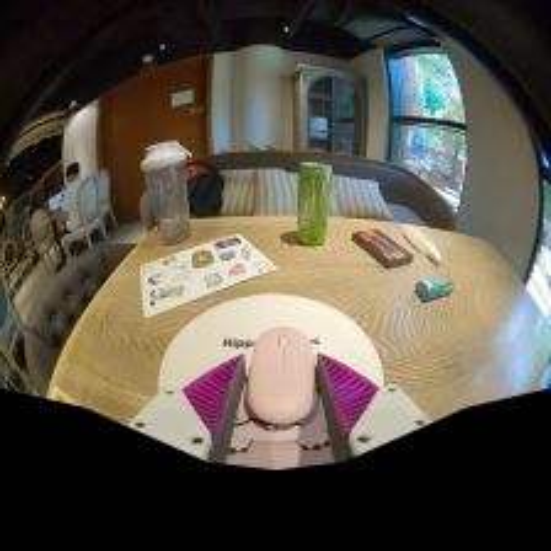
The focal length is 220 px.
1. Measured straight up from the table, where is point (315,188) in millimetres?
112mm
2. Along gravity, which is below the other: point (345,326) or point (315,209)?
Point (345,326)
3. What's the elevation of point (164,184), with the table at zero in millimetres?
133mm
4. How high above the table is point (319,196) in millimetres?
97mm
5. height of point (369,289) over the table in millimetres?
0mm
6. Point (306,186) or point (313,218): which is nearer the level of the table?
Point (313,218)
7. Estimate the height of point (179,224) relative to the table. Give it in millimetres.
40mm
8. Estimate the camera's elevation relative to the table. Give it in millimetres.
197mm
